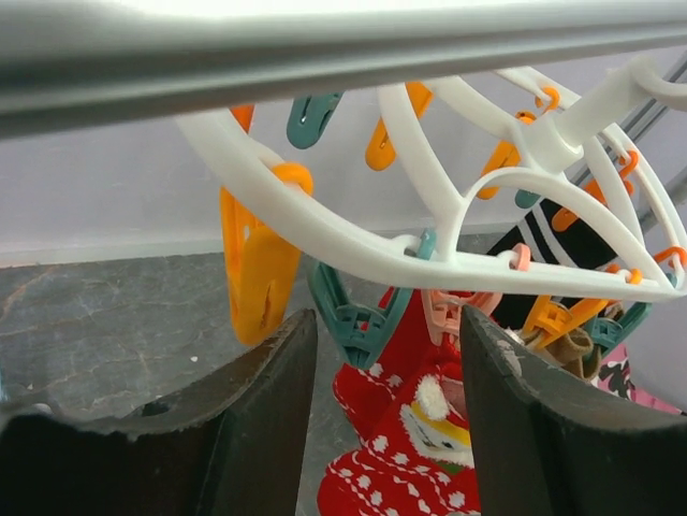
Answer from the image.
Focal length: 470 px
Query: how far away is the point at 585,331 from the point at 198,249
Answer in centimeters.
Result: Somewhere around 53 cm.
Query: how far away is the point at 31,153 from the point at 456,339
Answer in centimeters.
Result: Somewhere around 49 cm.
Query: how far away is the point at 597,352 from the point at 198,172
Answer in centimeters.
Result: Somewhere around 48 cm.
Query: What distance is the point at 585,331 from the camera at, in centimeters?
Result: The depth is 24 cm.
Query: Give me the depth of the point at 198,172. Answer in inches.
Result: Approximately 23 in.
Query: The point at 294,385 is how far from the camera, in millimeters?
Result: Roughly 112 mm from the viewpoint.
